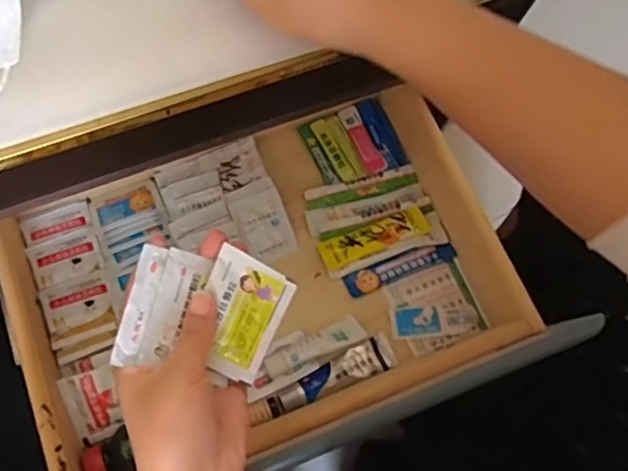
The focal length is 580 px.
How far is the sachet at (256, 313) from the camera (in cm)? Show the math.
Endpoints: (263, 263), (212, 371)
Real size: about 7.0 cm
Size in pixels = sqrt((263 - 212)^2 + (371 - 263)^2) = 119 px
Distance from the camera = focal length * real size / size in pixels = 580 * 7.0 / 119 = 34.1 cm
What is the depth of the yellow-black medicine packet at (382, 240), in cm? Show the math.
Endpoints: (320, 258), (434, 214)
Real size: about 11.9 cm
Size in pixels = sqrt((434 - 320)^2 + (258 - 214)^2) = 122 px
Distance from the camera = focal length * real size / size in pixels = 580 * 11.9 / 122 = 56.6 cm
